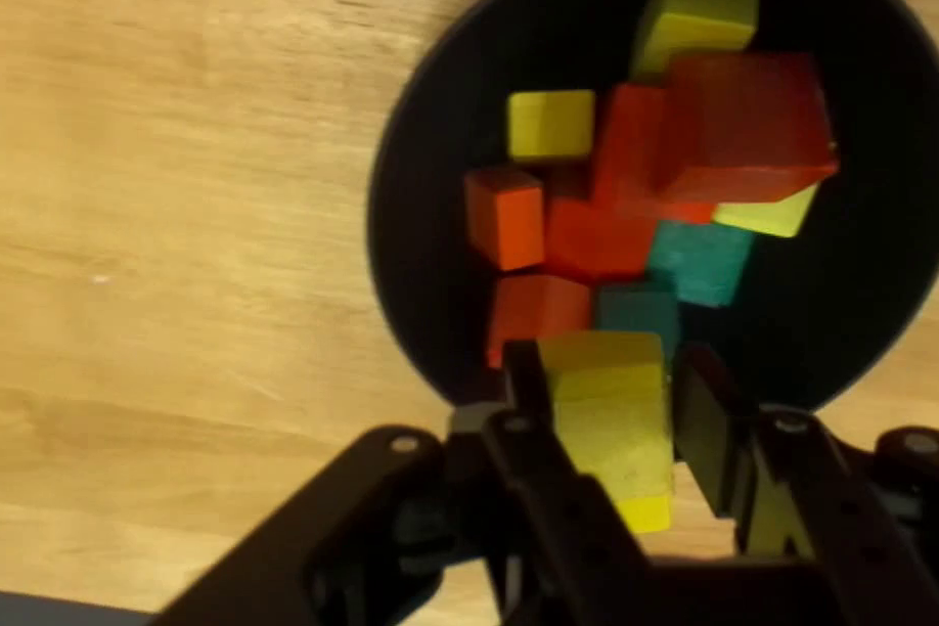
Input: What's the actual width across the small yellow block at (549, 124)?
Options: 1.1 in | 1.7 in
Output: 1.1 in
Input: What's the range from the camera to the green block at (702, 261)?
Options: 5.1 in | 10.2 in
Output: 10.2 in
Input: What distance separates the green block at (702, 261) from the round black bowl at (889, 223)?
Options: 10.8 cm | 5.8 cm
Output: 5.8 cm
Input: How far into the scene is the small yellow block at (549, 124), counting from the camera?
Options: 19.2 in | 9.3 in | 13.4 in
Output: 9.3 in
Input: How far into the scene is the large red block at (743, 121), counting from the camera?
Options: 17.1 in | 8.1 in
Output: 8.1 in
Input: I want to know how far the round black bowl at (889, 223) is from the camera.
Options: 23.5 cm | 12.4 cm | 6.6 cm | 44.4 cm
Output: 23.5 cm
